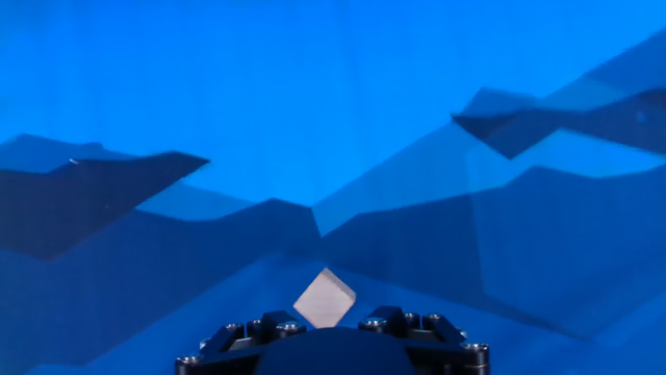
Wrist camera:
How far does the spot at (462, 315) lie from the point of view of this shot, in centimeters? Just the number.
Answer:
33.6
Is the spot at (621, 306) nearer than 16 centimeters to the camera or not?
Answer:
Nope.
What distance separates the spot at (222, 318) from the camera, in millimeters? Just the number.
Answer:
351
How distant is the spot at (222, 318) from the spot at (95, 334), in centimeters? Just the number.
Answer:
10.0
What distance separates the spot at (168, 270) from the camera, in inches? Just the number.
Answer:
14.0
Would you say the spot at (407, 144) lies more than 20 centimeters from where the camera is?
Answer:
Yep.
